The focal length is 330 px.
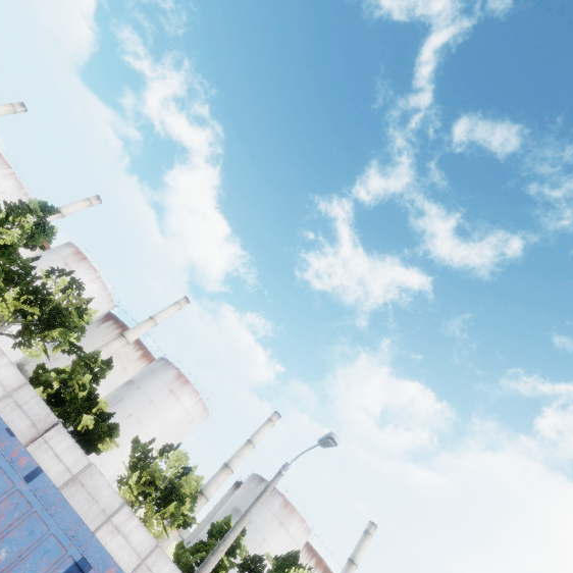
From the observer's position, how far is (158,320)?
52.4 m

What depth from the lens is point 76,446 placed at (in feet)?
59.6

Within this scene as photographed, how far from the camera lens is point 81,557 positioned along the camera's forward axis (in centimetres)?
1152

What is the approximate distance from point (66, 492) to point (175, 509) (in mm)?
6618

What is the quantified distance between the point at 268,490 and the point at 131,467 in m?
16.7

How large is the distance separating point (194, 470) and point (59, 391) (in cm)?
1030

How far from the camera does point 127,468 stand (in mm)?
22769

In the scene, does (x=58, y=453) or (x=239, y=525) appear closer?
(x=239, y=525)

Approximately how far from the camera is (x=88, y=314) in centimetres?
2589

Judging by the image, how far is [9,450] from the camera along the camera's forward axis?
1523cm

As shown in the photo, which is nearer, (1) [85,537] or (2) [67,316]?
(1) [85,537]

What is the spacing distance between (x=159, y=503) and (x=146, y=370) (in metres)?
32.4

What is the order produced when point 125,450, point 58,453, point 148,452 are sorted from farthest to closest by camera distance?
point 125,450, point 148,452, point 58,453

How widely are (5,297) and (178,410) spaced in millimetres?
32899

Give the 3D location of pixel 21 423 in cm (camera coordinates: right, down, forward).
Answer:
(-1424, 745, 1790)

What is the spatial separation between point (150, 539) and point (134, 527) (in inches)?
44.4

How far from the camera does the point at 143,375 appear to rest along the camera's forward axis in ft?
165

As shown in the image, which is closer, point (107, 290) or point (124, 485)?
point (124, 485)

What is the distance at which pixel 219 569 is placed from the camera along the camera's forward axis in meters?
21.6

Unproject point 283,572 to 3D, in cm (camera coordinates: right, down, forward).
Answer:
(-18, 2027, 2256)

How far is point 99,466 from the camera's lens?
41687 mm

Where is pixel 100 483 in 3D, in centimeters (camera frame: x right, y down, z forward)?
(-1022, 1091, 1803)

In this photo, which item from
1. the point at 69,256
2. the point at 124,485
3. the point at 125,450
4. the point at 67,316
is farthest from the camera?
the point at 69,256
